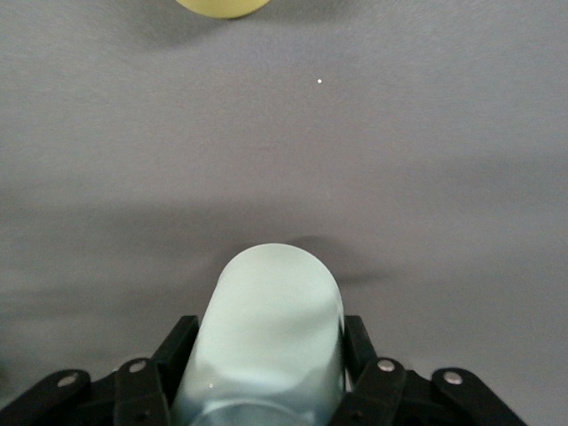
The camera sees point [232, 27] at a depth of 169 millimeters.
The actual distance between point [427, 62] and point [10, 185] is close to 237 millimeters.
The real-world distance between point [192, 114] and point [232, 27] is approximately 48 millimeters.
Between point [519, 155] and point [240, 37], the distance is 160 millimeters.
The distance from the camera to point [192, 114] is 181 millimeters.
